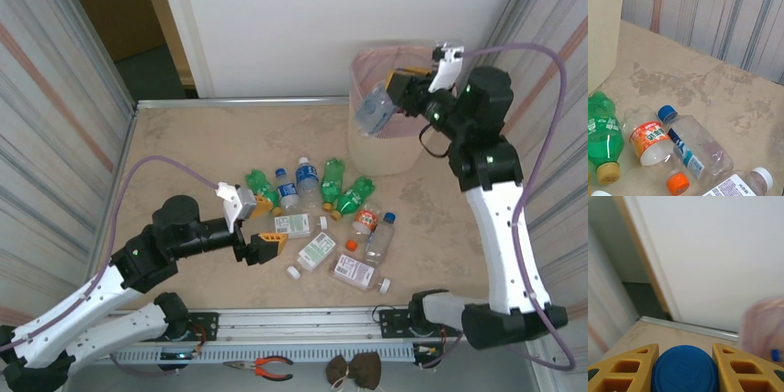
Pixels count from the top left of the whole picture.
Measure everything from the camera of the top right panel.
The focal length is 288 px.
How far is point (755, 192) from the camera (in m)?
0.418
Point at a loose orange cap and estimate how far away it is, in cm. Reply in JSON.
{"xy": [676, 184], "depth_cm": 40.0}
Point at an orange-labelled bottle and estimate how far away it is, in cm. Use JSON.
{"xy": [649, 141], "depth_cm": 43.0}
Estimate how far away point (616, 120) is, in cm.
45.7
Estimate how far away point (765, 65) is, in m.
0.802
